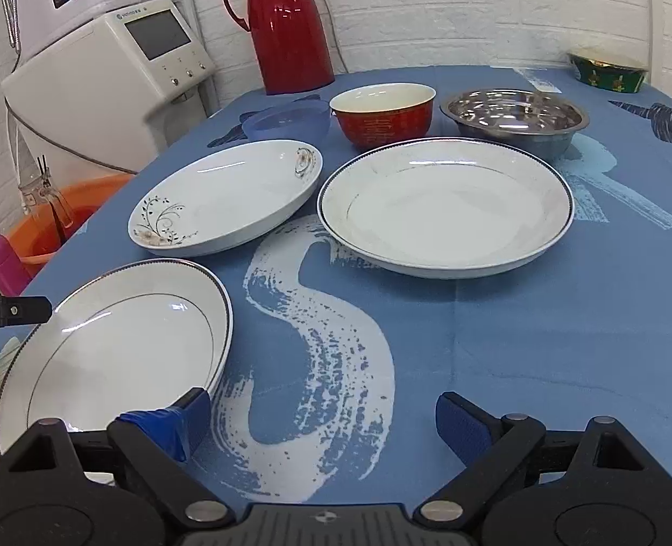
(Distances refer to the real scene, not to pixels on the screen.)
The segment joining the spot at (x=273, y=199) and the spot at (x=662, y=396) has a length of 327 mm.
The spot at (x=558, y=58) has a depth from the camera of 631 mm.
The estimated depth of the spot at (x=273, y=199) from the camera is 351 mm.
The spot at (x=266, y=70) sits 686 mm from the camera.
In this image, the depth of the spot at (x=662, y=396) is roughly 143 mm.
